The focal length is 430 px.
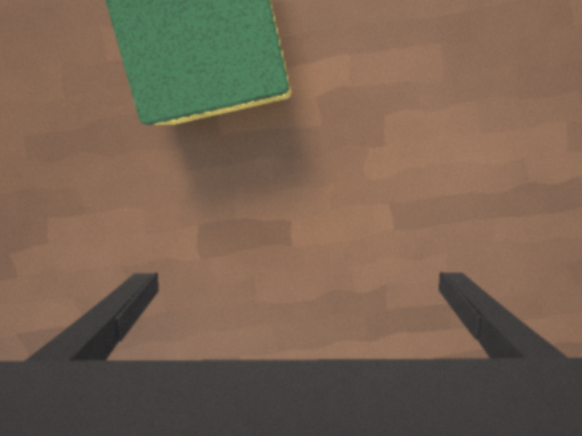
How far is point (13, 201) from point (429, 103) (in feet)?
0.694

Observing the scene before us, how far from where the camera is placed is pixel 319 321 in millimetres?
229

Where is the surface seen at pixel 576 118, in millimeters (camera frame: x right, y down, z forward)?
(139, -48, 202)

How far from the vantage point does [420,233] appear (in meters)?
0.217

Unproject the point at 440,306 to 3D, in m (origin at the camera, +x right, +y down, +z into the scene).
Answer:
(0.079, 0.046, 0.225)

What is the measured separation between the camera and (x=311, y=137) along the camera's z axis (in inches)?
8.17

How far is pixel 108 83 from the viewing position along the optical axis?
0.672ft

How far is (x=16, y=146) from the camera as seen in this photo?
0.213 meters

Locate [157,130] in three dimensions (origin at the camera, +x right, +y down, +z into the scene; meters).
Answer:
(-0.065, -0.043, 0.209)

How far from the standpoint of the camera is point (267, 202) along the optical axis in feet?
0.707

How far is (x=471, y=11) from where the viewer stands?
192 mm

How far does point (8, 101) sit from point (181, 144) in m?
0.084

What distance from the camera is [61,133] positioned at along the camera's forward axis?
211 mm

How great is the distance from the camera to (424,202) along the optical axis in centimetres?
21.3
